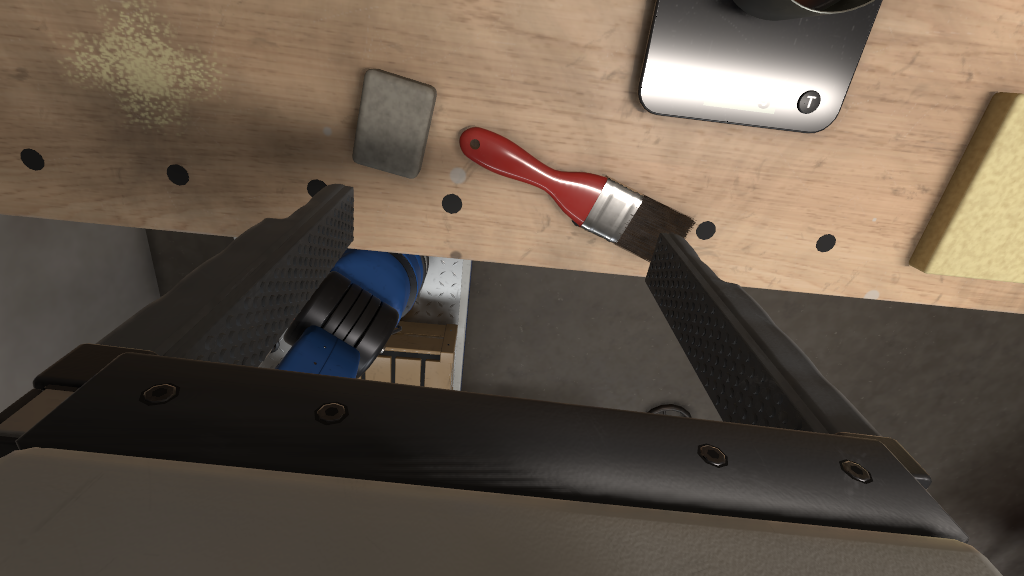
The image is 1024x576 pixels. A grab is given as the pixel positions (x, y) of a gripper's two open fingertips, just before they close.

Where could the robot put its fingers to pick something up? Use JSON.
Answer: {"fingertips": [[350, 109], [441, 136]]}

